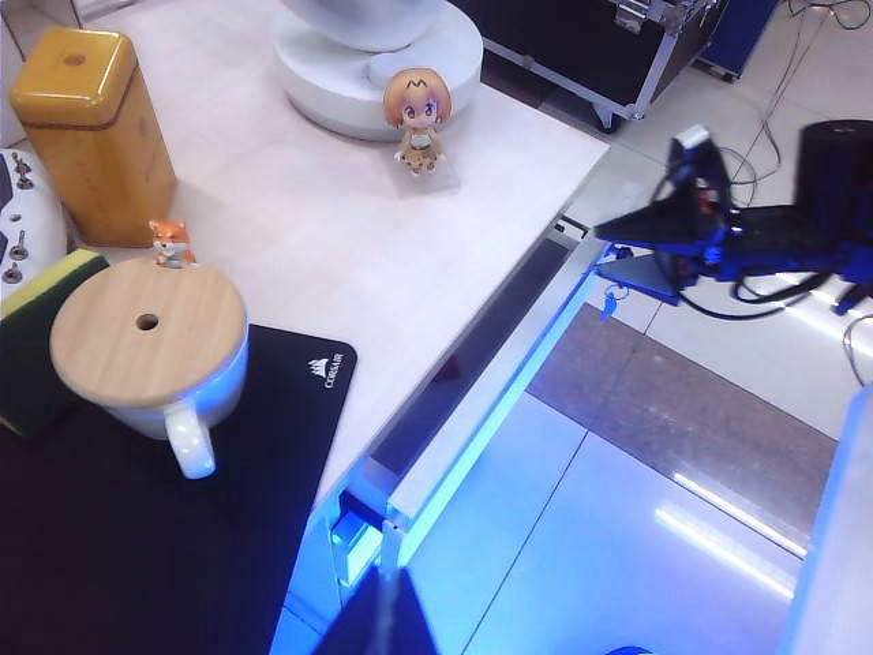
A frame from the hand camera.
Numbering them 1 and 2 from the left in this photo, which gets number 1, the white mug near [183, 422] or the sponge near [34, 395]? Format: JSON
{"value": "the sponge"}

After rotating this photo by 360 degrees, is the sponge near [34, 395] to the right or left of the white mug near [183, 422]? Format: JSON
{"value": "left"}

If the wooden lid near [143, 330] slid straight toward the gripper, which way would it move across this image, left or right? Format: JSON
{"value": "right"}

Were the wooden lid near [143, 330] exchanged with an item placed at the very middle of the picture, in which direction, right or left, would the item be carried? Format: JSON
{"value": "left"}

